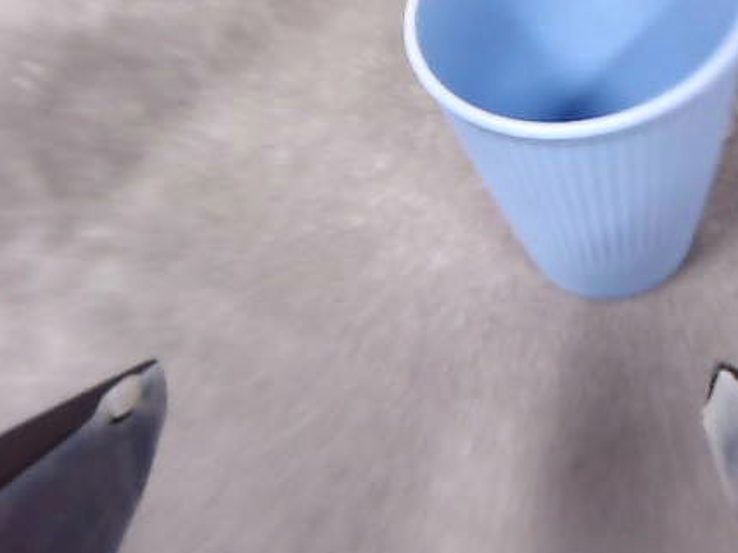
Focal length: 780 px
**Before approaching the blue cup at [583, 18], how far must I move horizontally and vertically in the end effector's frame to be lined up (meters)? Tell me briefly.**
It's 0.043 m to the right and 0.048 m up.

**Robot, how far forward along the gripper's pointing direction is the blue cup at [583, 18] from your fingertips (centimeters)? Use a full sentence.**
Depth-wise, along the approach, the blue cup at [583, 18] lies in front of the fingers by 12.4 cm.

